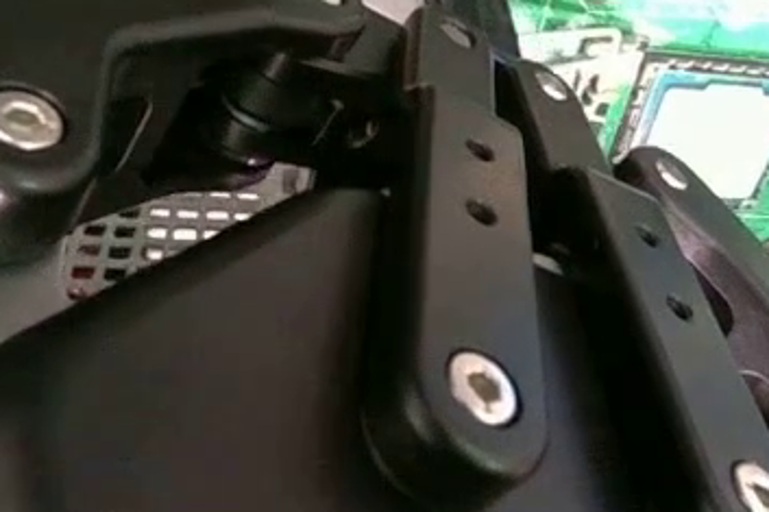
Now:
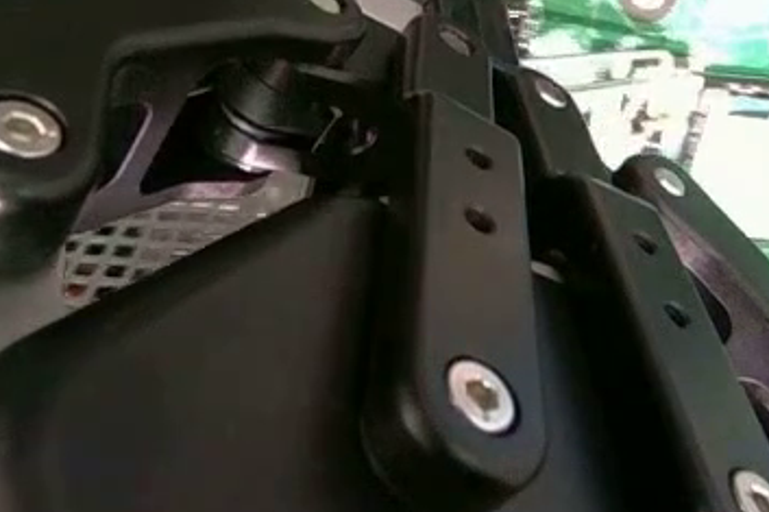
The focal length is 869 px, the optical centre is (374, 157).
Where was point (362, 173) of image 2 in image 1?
moved
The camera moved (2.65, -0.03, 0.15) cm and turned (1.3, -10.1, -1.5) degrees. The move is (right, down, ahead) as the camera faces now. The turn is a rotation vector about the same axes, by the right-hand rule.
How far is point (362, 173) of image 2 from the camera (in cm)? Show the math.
In image 1: it moved, so can't triangulate
Depth ≈ 11.4 cm
